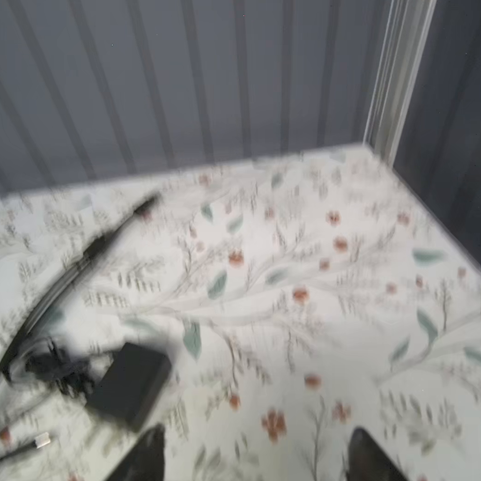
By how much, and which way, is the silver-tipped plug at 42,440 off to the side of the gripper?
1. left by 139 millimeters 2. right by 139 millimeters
1. left by 139 millimeters
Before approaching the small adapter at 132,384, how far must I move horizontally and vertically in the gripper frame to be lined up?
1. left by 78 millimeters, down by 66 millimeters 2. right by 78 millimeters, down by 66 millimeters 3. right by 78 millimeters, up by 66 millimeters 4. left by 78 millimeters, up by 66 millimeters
1. left by 78 millimeters, down by 66 millimeters
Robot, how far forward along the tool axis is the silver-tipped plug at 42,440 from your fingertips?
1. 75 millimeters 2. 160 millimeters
1. 75 millimeters
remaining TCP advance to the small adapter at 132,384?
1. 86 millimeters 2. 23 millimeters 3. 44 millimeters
1. 86 millimeters
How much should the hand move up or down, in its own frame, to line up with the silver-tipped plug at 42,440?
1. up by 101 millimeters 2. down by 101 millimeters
2. down by 101 millimeters
